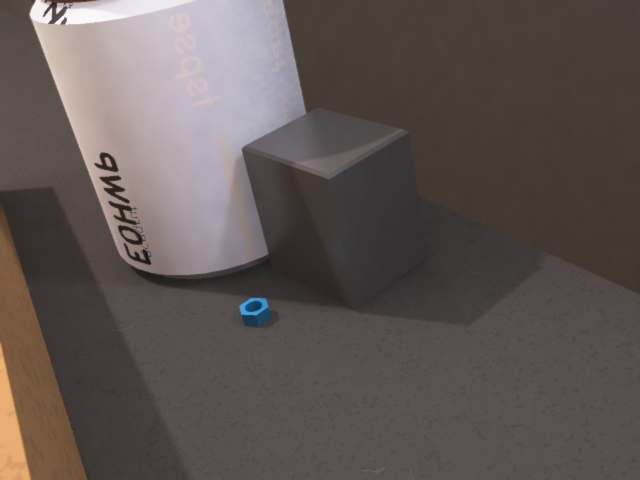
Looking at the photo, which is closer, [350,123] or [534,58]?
[350,123]

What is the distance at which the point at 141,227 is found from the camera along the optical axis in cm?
29.5

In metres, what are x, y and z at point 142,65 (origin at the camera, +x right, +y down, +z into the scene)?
(-0.057, -0.056, 0.258)

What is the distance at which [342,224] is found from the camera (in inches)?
10.06

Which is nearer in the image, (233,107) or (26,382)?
(26,382)

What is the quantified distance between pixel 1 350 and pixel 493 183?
45.0 cm

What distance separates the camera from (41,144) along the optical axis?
1.528 ft

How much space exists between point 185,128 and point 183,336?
0.236 feet

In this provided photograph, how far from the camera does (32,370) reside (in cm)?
20.1

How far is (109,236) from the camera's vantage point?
0.352 meters

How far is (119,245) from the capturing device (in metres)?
0.316

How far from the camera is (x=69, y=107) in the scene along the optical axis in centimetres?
28.4

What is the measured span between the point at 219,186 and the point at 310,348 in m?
0.067

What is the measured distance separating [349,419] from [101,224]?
7.17 inches

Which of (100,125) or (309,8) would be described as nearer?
(100,125)

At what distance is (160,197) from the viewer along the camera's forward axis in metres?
0.284

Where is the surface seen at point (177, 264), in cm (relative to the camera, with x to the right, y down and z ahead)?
(-5.3, 0.9, 30.0)
